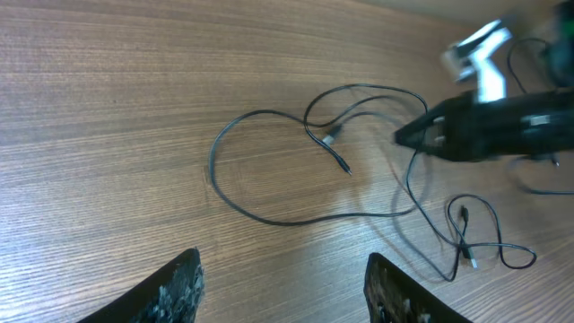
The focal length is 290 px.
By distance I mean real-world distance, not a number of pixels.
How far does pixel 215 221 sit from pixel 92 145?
130 mm

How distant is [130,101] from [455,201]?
0.460 meters

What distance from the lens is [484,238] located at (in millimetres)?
446

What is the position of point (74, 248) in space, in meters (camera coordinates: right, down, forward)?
(-0.169, 0.069, 0.228)

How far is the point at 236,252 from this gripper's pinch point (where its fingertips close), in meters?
0.199

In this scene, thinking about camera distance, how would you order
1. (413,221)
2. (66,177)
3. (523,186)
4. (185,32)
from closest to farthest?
(66,177)
(185,32)
(413,221)
(523,186)

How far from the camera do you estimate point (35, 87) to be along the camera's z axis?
25.6 cm

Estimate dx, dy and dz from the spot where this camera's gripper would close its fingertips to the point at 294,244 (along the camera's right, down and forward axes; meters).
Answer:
(0.009, 0.053, 0.213)

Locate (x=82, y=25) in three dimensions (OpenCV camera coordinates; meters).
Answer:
(-0.210, -0.140, 0.294)

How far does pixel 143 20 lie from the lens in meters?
0.327

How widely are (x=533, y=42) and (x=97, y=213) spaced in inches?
43.84

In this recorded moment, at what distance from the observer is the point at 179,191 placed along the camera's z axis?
0.912 ft

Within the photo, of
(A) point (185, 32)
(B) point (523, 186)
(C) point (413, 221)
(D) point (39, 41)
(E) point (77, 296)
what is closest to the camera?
(E) point (77, 296)

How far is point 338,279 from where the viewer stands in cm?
31.6

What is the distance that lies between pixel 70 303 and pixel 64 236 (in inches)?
2.01

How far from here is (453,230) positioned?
42.2 centimetres

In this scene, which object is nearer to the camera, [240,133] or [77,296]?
[77,296]

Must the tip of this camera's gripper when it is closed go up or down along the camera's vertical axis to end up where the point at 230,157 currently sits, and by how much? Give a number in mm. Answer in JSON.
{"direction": "up", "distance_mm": 39}

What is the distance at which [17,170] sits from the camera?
23.0cm

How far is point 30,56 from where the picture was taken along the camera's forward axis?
26.4cm

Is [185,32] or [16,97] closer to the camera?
[16,97]

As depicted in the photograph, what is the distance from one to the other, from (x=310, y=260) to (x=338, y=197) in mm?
84

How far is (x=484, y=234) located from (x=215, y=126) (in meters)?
0.435

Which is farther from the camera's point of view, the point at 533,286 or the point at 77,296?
the point at 533,286

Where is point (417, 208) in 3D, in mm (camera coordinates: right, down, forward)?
(182, 65, 405)

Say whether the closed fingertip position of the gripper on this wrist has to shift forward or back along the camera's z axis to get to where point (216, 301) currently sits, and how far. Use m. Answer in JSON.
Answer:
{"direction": "forward", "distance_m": 0.163}

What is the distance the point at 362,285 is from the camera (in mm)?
326
